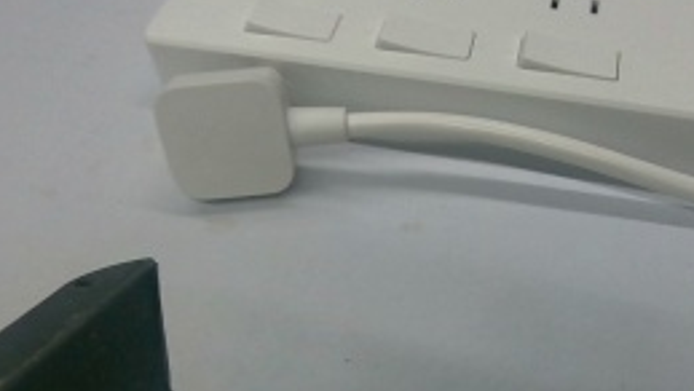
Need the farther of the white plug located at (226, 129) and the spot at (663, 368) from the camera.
the white plug located at (226, 129)
